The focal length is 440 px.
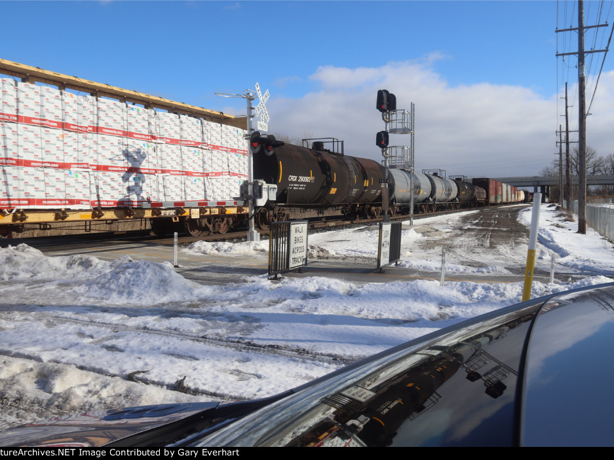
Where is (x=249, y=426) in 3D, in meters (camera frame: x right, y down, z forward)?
(-0.21, 0.72, 1.59)

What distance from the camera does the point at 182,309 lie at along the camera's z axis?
7.13 metres

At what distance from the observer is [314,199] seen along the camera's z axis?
2106cm

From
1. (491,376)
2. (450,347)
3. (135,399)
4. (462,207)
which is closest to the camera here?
(491,376)

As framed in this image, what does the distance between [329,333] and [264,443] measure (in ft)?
15.0

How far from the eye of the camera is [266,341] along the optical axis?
5.50 metres

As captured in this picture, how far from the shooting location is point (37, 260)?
10303 millimetres

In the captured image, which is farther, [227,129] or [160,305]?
[227,129]

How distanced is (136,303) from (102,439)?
5.92 metres

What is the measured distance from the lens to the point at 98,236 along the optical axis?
61.1ft

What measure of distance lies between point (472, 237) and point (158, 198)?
1351cm

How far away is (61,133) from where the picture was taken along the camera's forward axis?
40.9 feet

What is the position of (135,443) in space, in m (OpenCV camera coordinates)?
(-0.75, 0.93, 1.90)

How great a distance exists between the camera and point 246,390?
13.2ft

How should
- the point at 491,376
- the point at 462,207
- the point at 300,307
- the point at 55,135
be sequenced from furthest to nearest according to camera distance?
1. the point at 462,207
2. the point at 55,135
3. the point at 300,307
4. the point at 491,376

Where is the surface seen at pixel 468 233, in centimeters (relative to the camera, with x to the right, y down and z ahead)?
(816, 16, 2199)

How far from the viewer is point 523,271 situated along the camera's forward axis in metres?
11.0

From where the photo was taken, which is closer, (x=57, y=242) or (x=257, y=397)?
(x=257, y=397)

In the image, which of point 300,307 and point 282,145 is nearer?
point 300,307

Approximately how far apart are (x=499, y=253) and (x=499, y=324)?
14.2 meters

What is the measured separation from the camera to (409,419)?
1.22 metres

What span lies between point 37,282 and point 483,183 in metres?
62.1

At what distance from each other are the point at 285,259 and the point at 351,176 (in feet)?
47.8
